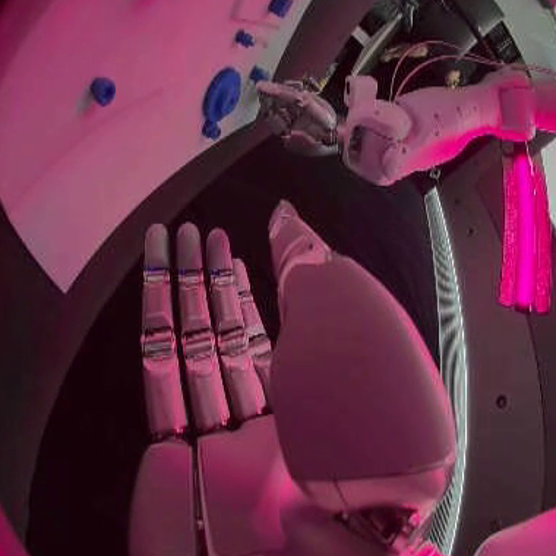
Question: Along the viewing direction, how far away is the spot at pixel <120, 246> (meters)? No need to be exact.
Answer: 0.22 m

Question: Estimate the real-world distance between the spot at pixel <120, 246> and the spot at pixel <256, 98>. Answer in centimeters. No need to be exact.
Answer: 29 cm

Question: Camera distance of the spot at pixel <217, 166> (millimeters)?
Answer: 379 mm

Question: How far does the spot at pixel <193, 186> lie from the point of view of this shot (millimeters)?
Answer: 341 mm

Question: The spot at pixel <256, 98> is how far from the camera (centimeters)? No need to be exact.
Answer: 31 cm

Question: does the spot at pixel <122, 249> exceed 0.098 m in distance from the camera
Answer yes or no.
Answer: yes

